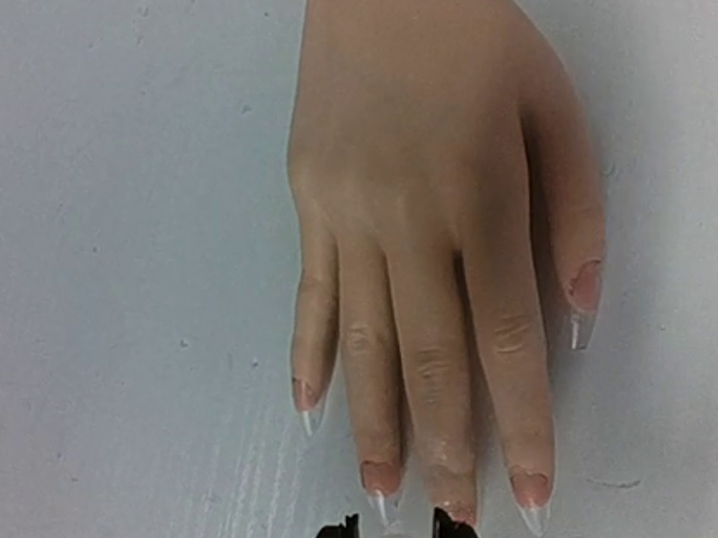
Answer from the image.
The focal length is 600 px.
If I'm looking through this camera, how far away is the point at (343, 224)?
16.0 cm
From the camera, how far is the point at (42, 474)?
20.4 cm
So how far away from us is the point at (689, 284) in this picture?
15.4 cm
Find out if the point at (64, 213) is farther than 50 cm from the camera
no
